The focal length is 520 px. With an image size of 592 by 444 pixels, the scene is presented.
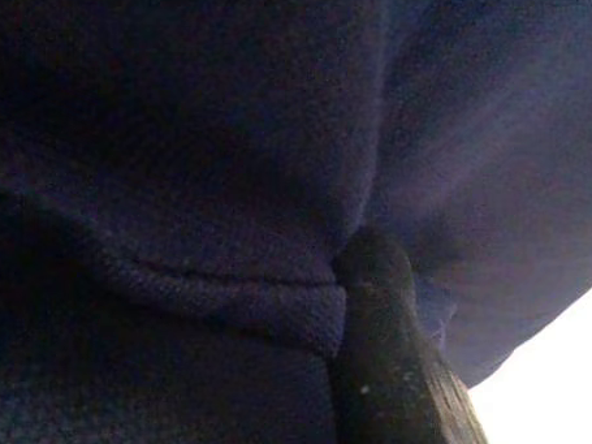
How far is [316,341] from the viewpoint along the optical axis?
0.199ft

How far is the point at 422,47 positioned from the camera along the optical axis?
75 millimetres

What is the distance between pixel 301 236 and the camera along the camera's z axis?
6.3 cm

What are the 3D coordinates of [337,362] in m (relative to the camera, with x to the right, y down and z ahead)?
(0.005, 0.017, 0.062)

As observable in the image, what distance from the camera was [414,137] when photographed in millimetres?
89

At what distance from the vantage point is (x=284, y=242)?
60 mm

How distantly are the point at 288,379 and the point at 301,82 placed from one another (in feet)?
0.106

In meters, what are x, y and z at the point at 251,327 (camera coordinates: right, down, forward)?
(-0.005, 0.012, 0.058)

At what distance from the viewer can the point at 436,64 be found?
3.09 inches

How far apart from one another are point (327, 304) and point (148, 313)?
20mm

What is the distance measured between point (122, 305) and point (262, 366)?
0.016 m

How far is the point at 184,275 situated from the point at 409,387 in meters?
0.028

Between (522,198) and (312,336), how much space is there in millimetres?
80

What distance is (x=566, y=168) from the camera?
4.67 inches

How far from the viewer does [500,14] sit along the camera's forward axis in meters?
0.076

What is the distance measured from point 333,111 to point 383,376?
1.18 inches

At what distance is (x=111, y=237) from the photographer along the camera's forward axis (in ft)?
0.172

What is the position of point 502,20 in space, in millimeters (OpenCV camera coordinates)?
(30, -29, 77)
